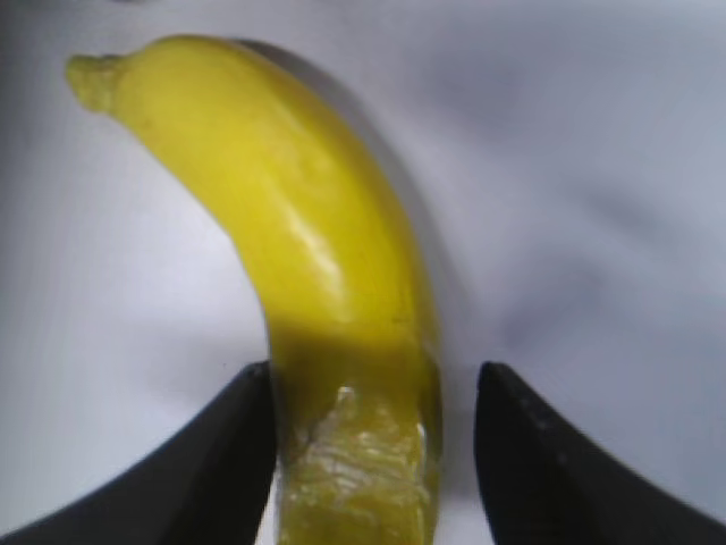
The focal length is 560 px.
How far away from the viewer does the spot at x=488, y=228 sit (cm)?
About 13.0 cm.
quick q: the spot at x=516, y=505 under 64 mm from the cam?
Nope.
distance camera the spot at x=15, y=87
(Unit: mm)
About 135 mm.
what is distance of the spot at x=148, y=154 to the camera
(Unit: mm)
About 134 mm.
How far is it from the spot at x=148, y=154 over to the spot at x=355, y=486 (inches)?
About 3.5 in.
